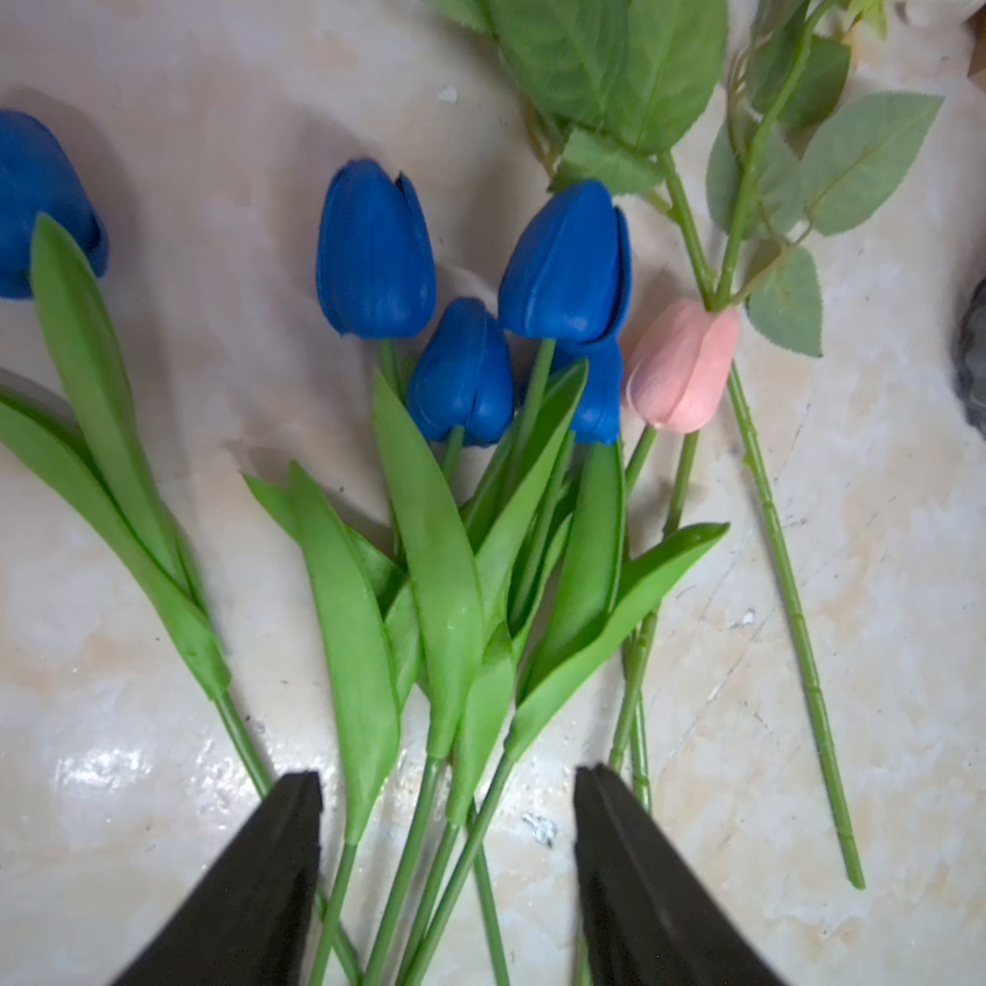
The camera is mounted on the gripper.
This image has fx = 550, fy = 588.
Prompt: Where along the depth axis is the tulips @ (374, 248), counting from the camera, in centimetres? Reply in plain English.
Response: From where the picture was taken, the tulips @ (374, 248) is about 15.0 cm away.

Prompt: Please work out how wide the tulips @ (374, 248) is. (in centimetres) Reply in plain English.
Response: The tulips @ (374, 248) is roughly 3.1 cm across.

